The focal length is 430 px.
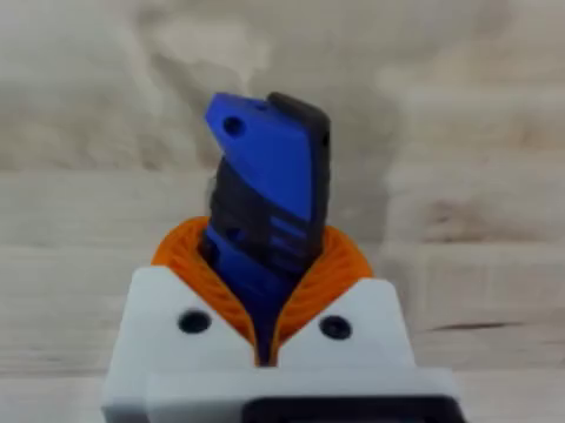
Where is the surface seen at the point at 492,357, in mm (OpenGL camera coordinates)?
(148, -104, -318)

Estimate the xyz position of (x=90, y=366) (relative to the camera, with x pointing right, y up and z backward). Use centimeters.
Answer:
(-12.9, -10.4, -28.1)

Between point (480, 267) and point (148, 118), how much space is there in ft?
0.763

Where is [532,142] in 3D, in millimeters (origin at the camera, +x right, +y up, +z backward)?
(152, 42, -274)

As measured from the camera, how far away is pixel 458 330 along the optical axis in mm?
308

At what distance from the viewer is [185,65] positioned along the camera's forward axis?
0.233m

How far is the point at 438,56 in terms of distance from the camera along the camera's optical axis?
0.250 meters

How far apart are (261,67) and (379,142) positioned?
3.26 inches

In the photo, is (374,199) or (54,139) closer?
(54,139)

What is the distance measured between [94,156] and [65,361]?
0.464 ft

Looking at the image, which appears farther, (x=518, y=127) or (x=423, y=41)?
(x=518, y=127)

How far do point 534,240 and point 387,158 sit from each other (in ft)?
0.385

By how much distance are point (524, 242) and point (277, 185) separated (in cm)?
20.8

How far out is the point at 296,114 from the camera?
16.5 centimetres

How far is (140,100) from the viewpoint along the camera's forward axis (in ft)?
0.773

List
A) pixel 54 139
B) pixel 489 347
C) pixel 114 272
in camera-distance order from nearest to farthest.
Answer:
1. pixel 54 139
2. pixel 114 272
3. pixel 489 347

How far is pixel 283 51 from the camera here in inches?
9.34

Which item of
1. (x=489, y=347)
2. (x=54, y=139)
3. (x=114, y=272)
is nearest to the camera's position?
(x=54, y=139)

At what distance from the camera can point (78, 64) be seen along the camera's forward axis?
225mm

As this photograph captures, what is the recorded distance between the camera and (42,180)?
0.242m

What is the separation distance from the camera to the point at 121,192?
0.822ft

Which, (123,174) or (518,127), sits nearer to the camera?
(123,174)

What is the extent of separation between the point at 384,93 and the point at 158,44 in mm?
130
